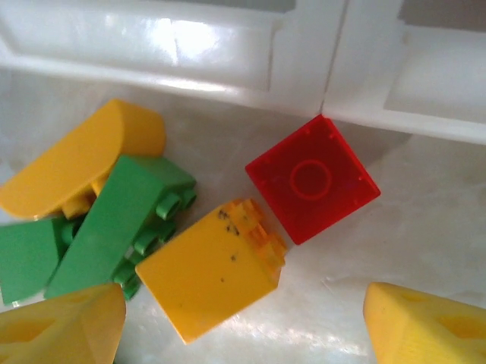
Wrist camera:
<question>A horizontal line sweeps up the photo from the bottom edge. Which of the yellow brick at (213, 277) or the red brick at (311, 178) does it touch first?</question>
<answer>The yellow brick</answer>
<question>Exchanging the green brick at (115, 223) with the red brick at (311, 178), does the red brick at (311, 178) travel toward the image's left or right side?</question>
<answer>Left</answer>
<question>To put a marker next to the yellow brick at (213, 277) on the side nearest the red brick at (311, 178), should it go on the left or right of the yellow brick at (213, 277) in the photo?</question>
<answer>Right</answer>
<question>To move the view from the yellow brick at (213, 277) over to the green brick at (115, 223), should the camera pan left or right?</question>
<answer>Left</answer>
